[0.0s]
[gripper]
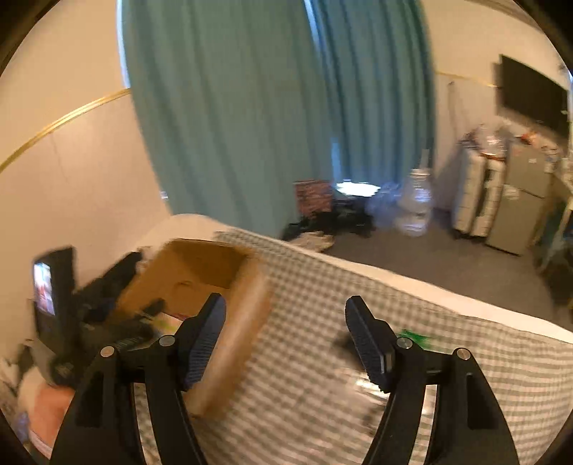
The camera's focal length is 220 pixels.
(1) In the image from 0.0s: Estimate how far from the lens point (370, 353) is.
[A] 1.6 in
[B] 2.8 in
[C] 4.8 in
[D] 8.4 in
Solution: B
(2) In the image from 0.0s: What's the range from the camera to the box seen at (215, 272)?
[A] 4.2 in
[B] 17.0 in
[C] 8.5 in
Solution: B
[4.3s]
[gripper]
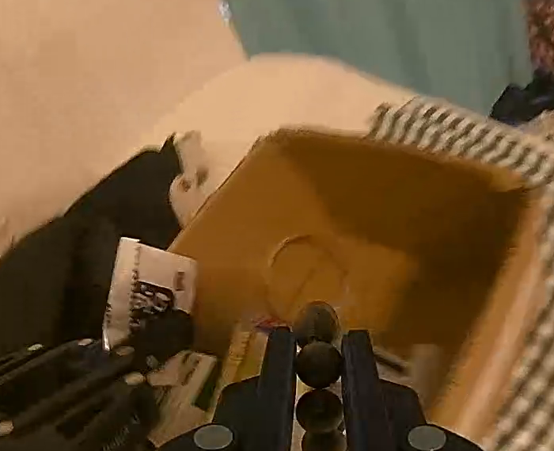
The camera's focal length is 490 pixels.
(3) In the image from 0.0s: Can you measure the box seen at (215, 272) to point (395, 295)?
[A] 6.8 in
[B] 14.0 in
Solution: B
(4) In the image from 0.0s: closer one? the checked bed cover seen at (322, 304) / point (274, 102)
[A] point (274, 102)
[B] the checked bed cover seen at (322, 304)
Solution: B
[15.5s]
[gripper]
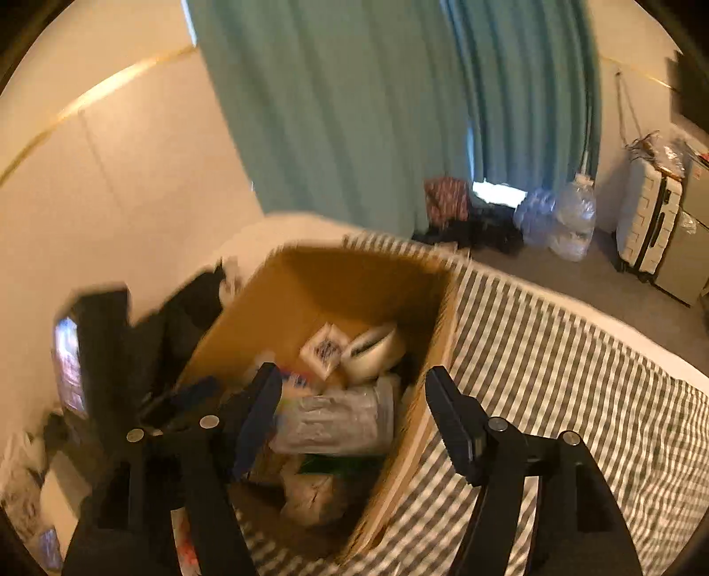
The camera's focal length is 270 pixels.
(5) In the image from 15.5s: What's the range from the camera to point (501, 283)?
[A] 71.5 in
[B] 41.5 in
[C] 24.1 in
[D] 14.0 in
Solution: D
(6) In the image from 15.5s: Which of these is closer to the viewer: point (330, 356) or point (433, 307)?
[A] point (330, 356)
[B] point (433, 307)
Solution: B
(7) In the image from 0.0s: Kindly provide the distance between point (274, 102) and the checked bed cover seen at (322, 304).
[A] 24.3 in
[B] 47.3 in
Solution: B
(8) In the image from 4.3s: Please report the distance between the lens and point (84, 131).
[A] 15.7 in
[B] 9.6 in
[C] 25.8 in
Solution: C
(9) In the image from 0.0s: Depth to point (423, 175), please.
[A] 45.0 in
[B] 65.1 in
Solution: A
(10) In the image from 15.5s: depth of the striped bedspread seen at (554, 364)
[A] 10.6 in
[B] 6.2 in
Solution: A
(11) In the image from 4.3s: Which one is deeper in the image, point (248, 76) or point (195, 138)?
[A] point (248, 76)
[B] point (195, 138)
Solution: A
